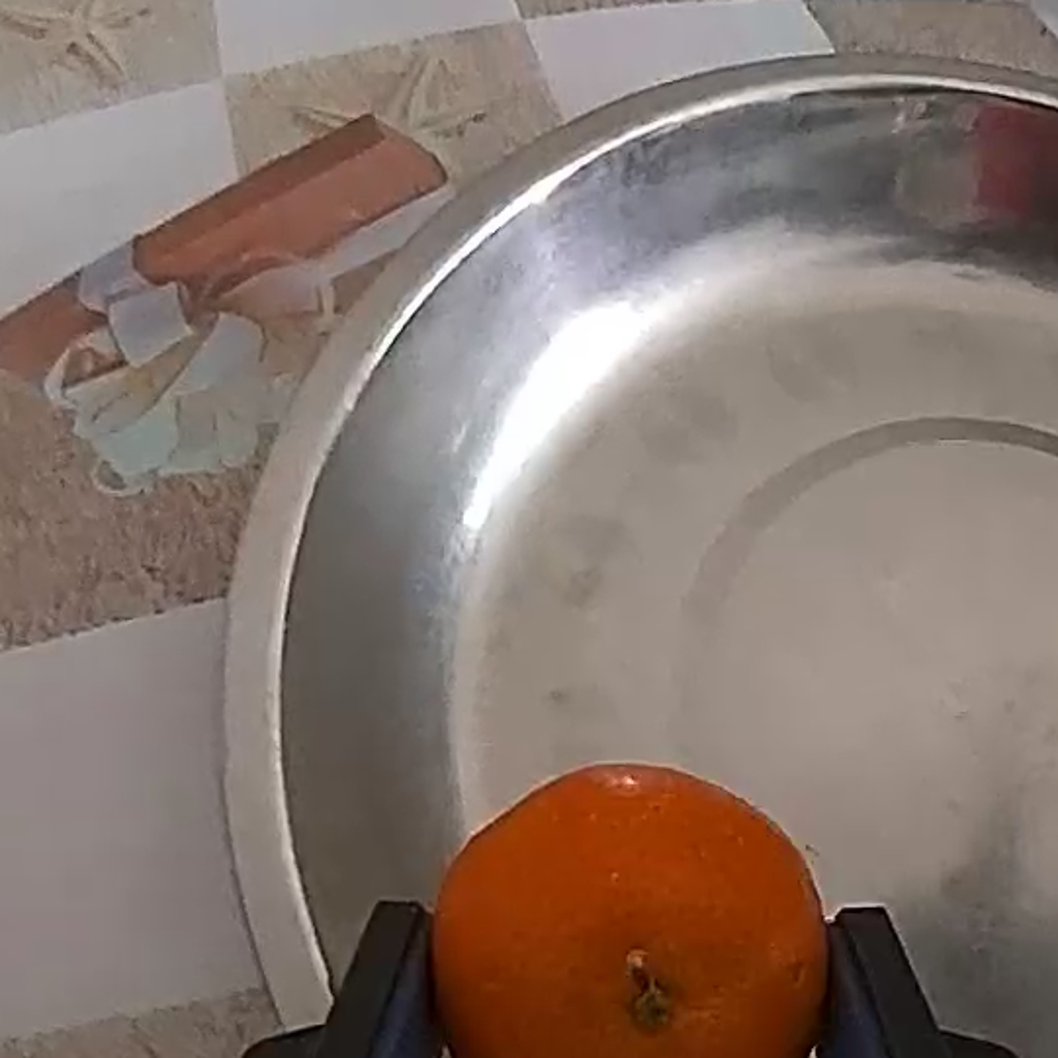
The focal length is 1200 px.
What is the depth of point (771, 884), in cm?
10.7
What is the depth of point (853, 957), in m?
0.11
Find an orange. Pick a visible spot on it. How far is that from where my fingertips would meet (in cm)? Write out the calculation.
Where the fingertips would meet: at (612, 932), depth ~ 13.1 cm
Orange: at (632, 922), depth ~ 10.2 cm
Ahead = object depth - fingertip depth = 10.2 - 13.1 = -2.9 cm
Right of the fingertips ~ 0.2 cm
Down from the fingertips ~ -0.9 cm
Total distance = sqrt(ahead**2 + right**2 + down**2) = sqrt((-2.9)**2 + 0.2**2 + (-0.9)**2) = 3.0 cm
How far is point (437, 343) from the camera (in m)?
0.17
